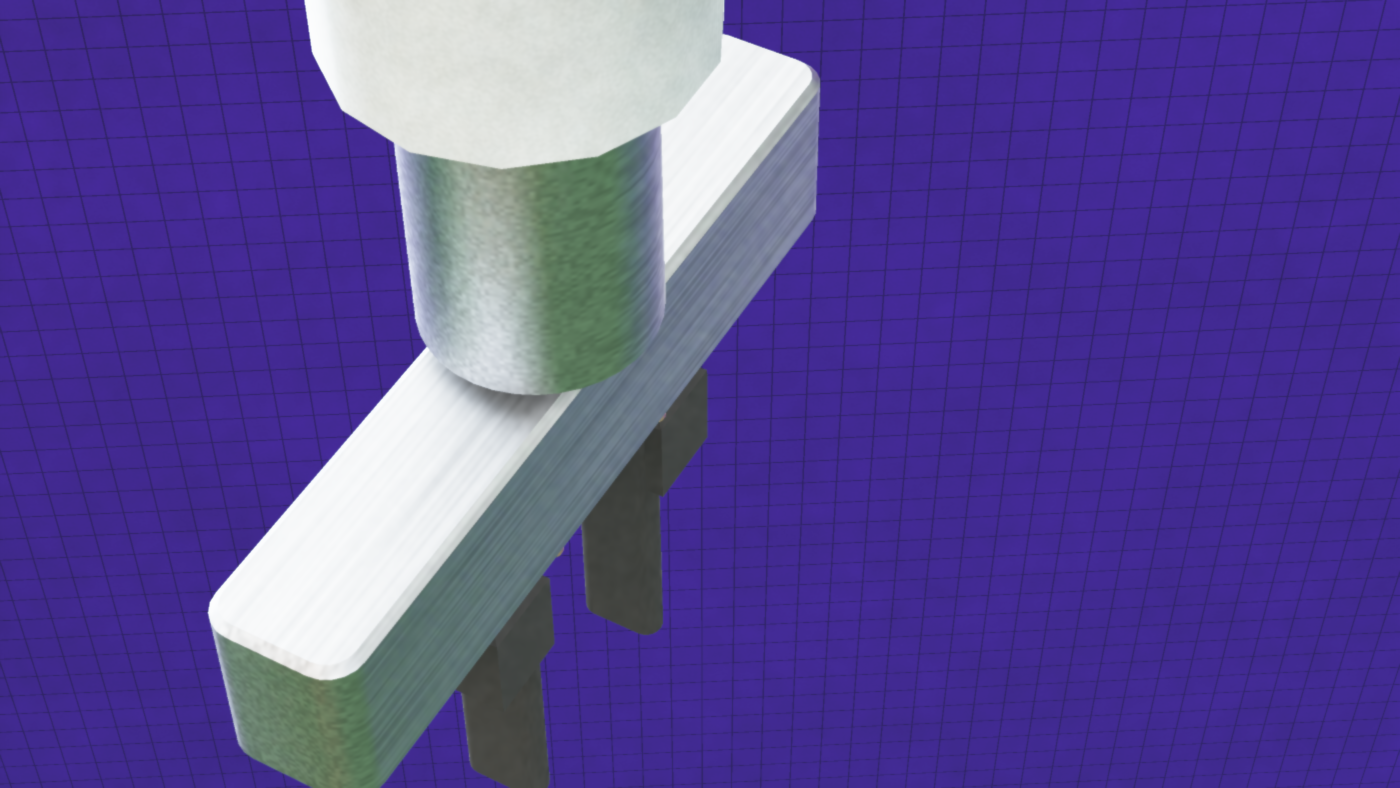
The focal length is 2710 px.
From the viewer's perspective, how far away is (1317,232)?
77.5cm

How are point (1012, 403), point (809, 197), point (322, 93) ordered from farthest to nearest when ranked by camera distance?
point (1012, 403), point (322, 93), point (809, 197)

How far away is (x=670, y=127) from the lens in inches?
18.29

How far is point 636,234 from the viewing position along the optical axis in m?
0.41

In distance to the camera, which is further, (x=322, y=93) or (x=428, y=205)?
(x=322, y=93)

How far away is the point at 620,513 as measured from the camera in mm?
494

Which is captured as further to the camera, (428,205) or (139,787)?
(139,787)

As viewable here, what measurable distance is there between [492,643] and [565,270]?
73 millimetres

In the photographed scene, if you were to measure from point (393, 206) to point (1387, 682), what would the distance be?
413 mm

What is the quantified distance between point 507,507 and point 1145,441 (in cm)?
45.7

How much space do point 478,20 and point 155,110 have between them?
1.254ft

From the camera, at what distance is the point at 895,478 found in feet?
2.78

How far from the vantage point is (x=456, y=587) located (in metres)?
0.41

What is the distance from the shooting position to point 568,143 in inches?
14.53

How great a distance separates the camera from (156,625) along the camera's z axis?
88.5 cm

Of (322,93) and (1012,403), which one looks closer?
(322,93)

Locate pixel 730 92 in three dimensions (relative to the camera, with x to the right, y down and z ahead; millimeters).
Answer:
(5, -52, 471)

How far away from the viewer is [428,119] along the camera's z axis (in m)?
0.37

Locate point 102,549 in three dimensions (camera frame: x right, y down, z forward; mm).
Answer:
(-189, 49, 853)

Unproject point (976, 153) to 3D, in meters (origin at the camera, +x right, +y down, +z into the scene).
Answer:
(0.076, -0.066, 0.743)

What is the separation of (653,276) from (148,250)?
36.8 centimetres

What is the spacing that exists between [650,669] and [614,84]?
0.57m

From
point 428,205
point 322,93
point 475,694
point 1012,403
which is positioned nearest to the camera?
point 428,205
